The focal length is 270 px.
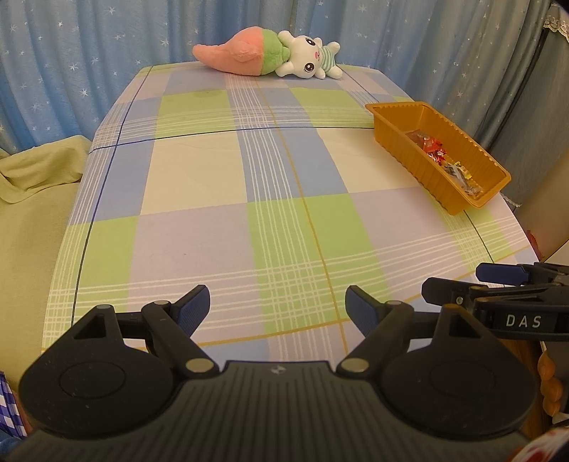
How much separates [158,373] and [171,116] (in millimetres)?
511

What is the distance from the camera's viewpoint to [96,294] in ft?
0.81

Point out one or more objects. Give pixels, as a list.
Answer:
- green blanket (32,170)
- snacks (441,159)

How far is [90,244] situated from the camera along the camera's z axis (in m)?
0.28

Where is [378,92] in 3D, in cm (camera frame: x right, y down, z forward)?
(27.9, -36.7, 63.2)

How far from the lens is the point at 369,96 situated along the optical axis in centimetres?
60.1

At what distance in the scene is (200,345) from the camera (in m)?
0.23

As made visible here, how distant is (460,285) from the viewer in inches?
5.60

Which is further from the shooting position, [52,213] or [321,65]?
[52,213]

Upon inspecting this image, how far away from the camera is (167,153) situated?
0.40 m

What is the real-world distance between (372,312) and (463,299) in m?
0.09

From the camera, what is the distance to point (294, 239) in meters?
0.32

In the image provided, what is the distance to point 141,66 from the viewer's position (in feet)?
2.23

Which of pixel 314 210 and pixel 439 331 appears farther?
pixel 314 210

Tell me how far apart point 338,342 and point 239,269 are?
13.2 centimetres

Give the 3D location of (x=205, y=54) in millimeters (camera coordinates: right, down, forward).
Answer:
(-188, -442, 568)

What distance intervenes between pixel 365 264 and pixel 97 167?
0.44 m

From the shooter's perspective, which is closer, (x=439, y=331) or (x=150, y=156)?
(x=439, y=331)
